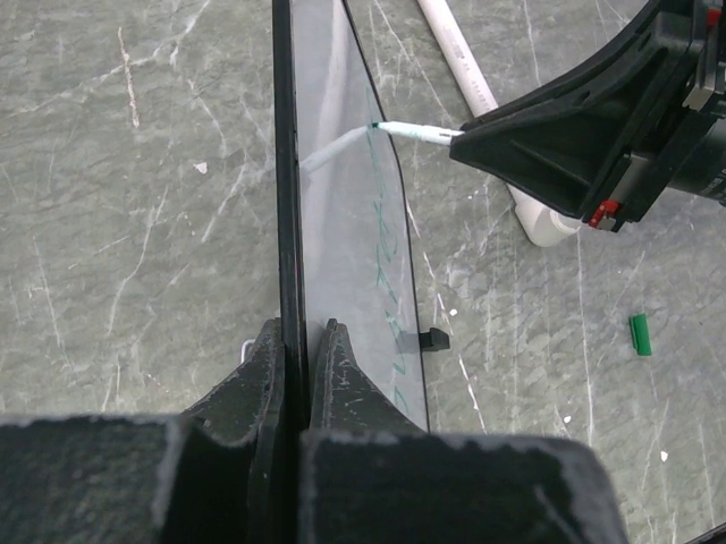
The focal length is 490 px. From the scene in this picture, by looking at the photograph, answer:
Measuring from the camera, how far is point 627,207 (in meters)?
0.24

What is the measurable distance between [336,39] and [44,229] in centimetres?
29.0

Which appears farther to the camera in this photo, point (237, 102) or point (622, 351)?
point (622, 351)

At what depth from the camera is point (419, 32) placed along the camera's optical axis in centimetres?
54.2

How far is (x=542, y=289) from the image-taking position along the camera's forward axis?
489 millimetres

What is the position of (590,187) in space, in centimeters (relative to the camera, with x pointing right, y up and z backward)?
(11.4, 4.2, -25.2)

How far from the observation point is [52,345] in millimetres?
346

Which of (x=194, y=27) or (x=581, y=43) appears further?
(x=581, y=43)

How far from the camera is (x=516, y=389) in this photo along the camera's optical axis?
1.473ft

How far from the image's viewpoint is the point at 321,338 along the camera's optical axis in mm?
127

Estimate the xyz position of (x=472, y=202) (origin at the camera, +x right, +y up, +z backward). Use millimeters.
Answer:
(108, 69, -495)

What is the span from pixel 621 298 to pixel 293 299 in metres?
0.48

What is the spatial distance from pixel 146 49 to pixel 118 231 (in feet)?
0.59

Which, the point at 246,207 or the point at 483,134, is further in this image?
the point at 246,207

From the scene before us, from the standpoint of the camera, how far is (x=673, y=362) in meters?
0.51

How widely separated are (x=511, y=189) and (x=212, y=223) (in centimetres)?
29.3

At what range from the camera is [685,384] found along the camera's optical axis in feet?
1.66
